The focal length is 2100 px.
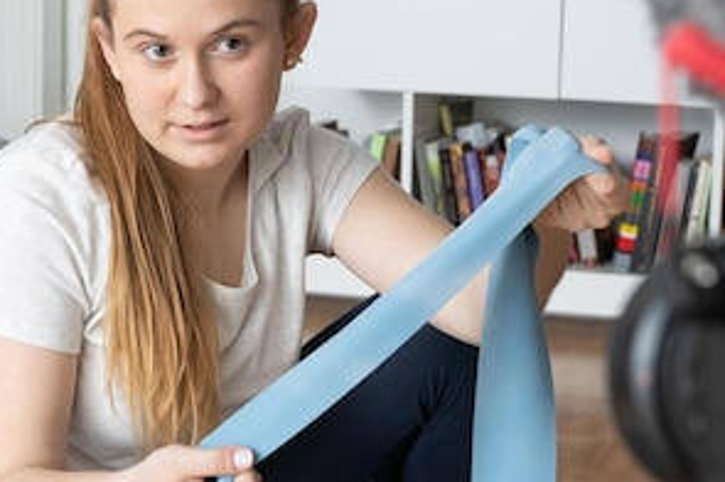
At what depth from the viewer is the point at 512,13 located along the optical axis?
12.7 feet

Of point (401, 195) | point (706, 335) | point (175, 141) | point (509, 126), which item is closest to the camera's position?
point (706, 335)

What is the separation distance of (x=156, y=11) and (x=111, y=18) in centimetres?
6

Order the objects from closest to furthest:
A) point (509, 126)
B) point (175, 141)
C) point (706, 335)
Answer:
point (706, 335) < point (175, 141) < point (509, 126)

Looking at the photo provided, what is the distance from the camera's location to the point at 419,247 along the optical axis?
5.92 ft

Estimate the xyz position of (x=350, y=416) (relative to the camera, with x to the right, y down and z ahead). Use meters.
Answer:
(-0.01, 0.15, 1.80)

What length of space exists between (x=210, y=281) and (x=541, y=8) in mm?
2220

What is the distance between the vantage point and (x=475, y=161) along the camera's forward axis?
4.03m

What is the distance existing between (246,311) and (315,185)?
136 millimetres

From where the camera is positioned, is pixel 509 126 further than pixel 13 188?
Yes

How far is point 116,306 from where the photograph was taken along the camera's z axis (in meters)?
1.58

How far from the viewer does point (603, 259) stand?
161 inches

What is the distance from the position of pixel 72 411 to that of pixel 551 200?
1.33 ft

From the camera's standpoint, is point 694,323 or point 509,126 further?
point 509,126

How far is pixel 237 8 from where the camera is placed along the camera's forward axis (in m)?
1.56

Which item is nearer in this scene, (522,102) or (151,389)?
(151,389)

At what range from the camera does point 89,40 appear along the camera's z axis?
1.66 meters

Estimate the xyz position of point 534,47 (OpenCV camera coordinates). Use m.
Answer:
(0.32, -0.36, 3.86)

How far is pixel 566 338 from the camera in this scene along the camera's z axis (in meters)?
3.90

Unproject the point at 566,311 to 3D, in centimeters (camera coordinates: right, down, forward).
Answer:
(39, 13, 403)

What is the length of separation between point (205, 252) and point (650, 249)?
239 cm

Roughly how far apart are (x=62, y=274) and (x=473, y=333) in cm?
38

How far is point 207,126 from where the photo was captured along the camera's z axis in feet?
5.09
